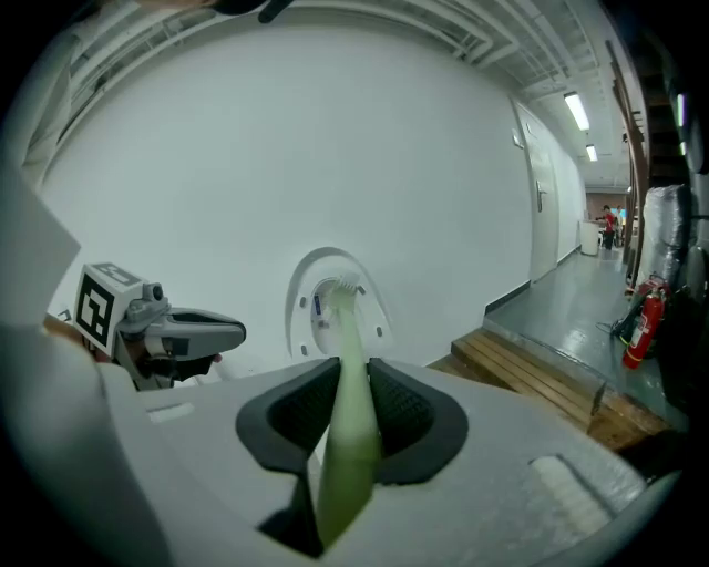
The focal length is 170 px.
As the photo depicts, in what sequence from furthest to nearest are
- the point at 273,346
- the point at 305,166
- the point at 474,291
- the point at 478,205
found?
the point at 474,291
the point at 478,205
the point at 273,346
the point at 305,166

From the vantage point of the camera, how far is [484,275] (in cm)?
103.2

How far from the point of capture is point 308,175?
62.0 centimetres

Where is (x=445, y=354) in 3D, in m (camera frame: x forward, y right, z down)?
(1.087, 0.673, 0.555)

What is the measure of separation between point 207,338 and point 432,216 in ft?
3.19

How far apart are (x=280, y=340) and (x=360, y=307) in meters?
0.42

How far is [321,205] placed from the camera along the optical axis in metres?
0.66

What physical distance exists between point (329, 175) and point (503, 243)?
133.0cm

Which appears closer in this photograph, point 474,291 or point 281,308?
point 281,308

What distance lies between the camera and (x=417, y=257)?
2.763 feet

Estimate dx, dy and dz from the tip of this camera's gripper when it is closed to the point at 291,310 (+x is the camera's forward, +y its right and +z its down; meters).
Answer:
(0.486, -0.224, 0.062)

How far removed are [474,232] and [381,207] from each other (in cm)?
67.7

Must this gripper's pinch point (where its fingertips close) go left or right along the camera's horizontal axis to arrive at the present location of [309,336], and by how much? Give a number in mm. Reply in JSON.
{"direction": "left", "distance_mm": 158}

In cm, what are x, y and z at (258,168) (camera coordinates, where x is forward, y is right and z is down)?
(56.1, -39.3, -45.5)

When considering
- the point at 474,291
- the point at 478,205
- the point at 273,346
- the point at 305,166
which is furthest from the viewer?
the point at 474,291

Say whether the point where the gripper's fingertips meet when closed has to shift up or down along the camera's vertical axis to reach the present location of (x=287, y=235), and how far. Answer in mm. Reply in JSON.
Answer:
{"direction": "up", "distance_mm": 236}

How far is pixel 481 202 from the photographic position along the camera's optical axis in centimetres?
89.6

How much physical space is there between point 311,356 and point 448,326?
90.5 cm

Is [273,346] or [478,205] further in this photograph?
[478,205]

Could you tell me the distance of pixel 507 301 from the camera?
3.901 feet

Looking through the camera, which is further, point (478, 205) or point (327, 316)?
point (478, 205)

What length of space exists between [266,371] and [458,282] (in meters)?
1.23

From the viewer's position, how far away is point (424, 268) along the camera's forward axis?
87.1 cm

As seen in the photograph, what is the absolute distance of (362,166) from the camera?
0.67 meters

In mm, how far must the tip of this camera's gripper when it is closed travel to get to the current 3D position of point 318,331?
592

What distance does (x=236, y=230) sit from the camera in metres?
0.59

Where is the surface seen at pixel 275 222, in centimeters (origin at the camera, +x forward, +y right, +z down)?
(62.8, -32.2, -23.5)
